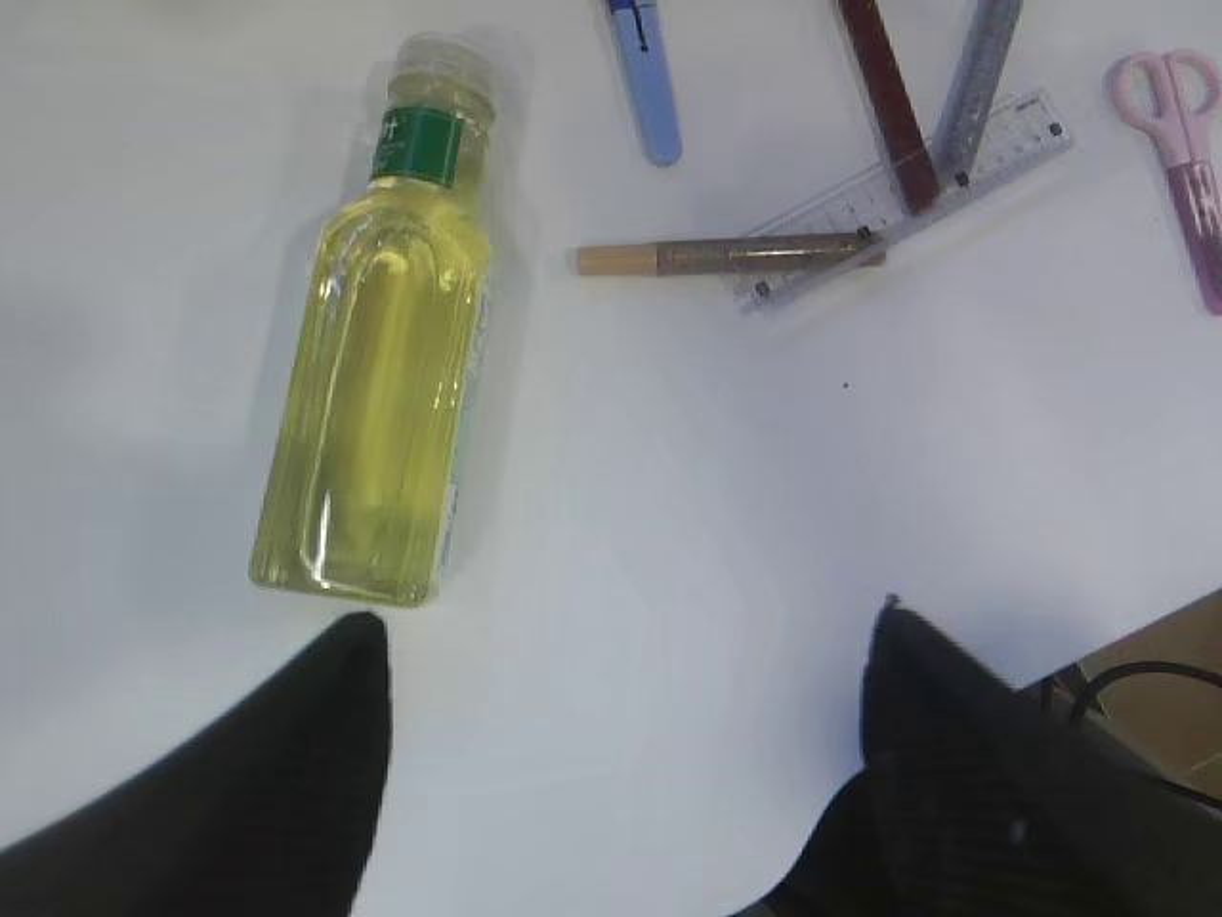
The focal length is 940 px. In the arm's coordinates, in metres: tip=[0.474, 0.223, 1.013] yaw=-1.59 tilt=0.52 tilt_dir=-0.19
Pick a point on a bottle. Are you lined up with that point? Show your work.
Bottle: at (358, 505)
Where the gripper would land: (558, 600)
Offset right in the image ~ -0.068 m
Offset up in the image ~ 0.033 m
Image right, in the arm's axes = (cos(yaw), sin(yaw)) = (cos(-1.59), sin(-1.59)) = (-0.019, -1.000)
Image up, in the arm's axes = (-sin(yaw), cos(yaw)) = (1.000, -0.019)
Move = offset right * image right + offset up * image up = -0.068 * (-0.019, -1.000) + 0.033 * (1.000, -0.019) = (0.034, 0.067) m
New position = tip + move = (0.474, 0.223) + (0.034, 0.067) = (0.508, 0.290) m
Length of the move = sqrt(0.034**2 + 0.067**2) = 0.075 m
Lined up (within 0.02 m)? 0.075 >= 0.02, so no
